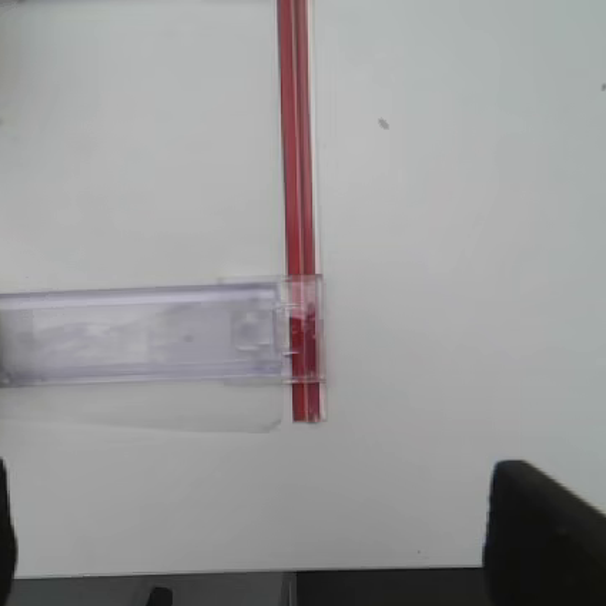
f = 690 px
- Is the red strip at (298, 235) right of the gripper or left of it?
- right
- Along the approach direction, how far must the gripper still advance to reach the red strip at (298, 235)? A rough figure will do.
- 6 inches
